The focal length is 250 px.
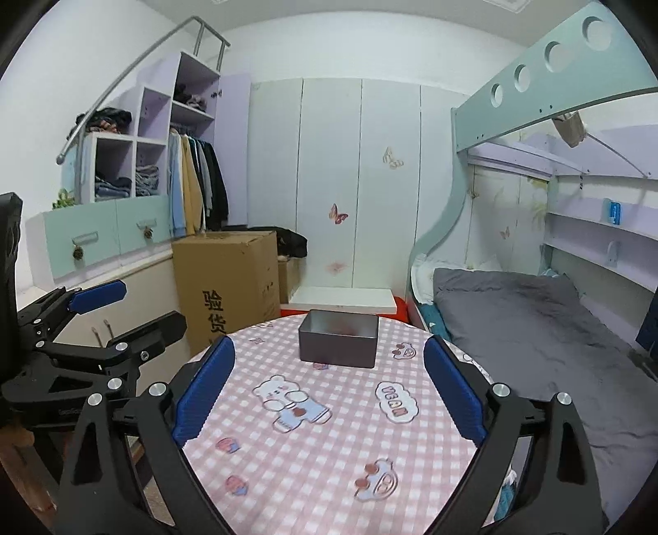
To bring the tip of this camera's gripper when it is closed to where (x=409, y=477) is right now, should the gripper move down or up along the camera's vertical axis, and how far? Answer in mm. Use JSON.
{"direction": "down", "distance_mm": 208}

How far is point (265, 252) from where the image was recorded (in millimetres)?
1142

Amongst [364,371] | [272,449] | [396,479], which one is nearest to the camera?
[396,479]

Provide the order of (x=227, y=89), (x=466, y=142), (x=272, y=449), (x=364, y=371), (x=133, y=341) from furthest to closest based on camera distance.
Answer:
(x=227, y=89), (x=466, y=142), (x=364, y=371), (x=272, y=449), (x=133, y=341)

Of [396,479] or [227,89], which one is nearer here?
[396,479]

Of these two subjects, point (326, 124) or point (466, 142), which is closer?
point (466, 142)

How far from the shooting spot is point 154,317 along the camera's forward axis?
0.931 m

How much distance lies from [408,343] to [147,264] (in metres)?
1.047

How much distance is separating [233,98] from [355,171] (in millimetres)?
1006

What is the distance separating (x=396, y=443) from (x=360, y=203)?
1463 millimetres

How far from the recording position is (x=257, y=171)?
62.31 inches

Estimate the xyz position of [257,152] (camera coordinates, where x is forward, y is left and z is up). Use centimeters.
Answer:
(154.6, 47.4, 77.8)

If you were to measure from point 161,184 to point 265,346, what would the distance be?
112.5cm

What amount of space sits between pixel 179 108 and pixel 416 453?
1.704 m

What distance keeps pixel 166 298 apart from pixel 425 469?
119.6 cm

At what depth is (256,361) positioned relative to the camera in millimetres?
443

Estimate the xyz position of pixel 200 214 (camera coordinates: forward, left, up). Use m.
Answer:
(1.264, 0.709, 0.301)

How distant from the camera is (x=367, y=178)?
1.525 m

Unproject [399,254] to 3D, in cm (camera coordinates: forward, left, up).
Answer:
(163.2, -47.3, 9.5)

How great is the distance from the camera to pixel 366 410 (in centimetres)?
33.3

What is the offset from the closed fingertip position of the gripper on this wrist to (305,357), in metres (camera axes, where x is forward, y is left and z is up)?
(0.322, 0.043, -0.129)

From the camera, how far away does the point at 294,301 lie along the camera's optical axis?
147.8 cm

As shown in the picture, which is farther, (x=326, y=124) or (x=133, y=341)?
(x=326, y=124)

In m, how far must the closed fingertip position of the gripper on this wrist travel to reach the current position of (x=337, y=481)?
0.224

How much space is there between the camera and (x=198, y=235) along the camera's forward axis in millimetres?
1213

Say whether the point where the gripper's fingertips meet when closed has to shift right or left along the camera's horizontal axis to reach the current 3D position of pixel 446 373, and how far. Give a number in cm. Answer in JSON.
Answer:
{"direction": "right", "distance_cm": 4.8}

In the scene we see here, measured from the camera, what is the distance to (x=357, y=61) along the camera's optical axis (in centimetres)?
130.8
